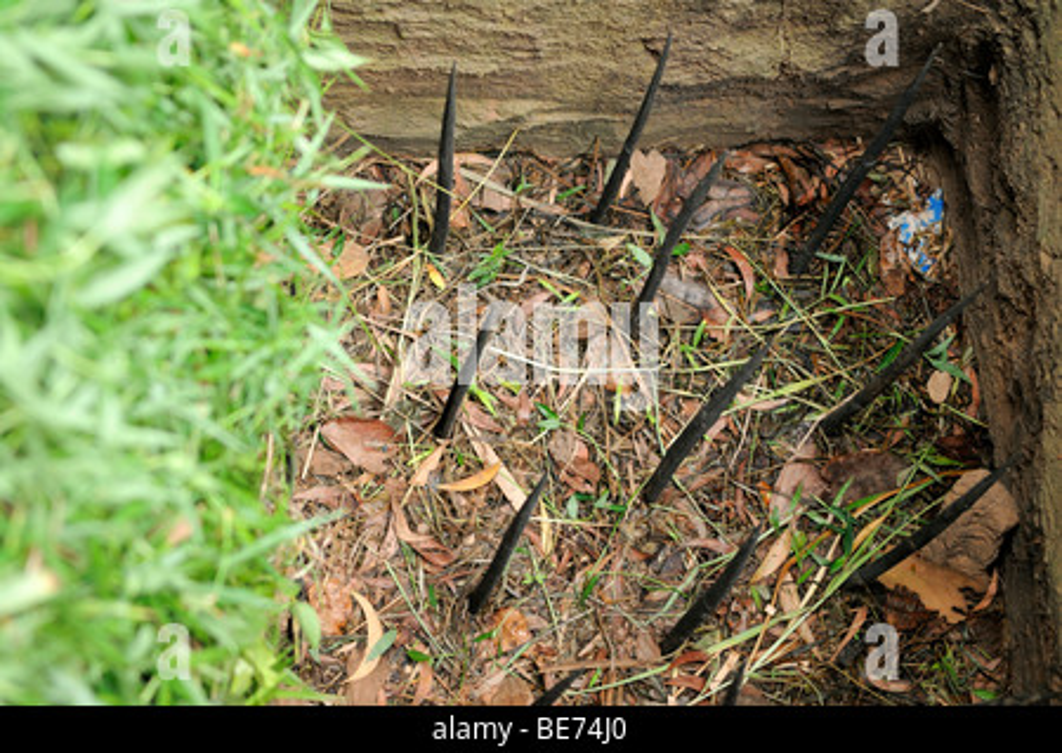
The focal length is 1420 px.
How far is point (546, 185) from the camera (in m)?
1.891
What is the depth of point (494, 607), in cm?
166.1
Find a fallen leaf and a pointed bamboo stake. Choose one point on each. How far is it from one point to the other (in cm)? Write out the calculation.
Fallen leaf: at (975, 529), depth ~ 171.6 cm
Pointed bamboo stake: at (860, 171), depth ~ 177.3 cm
Gap across the image ~ 46.0 cm
Depth gap = 177.3 - 171.6 = 5.7 cm
Total distance = sqrt(gap across the image**2 + depth gap**2) = sqrt(46.0**2 + 5.7**2) = 46.4 cm
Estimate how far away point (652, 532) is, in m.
1.726
